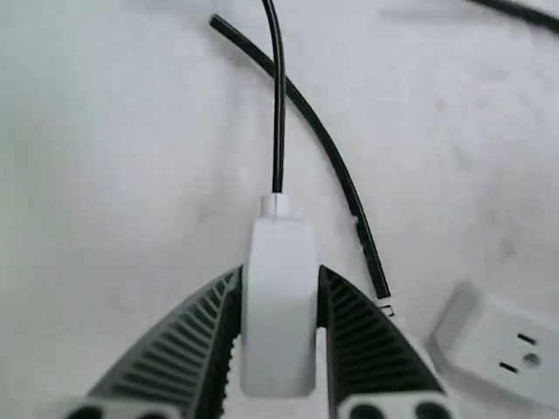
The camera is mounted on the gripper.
What is the maximum extent of the white two-prong plug? [m] Just the number.
Answer: 0.057
What's the spatial distance between the white two-prong plug at [280, 306] and the white outlet socket at [503, 348]? [m] Just the number.
Answer: 0.083
farther from camera: the white two-prong plug or the white outlet socket?
Answer: white outlet socket
What's the actual width across the white two-prong plug? [m] Just the number.
Answer: 0.021
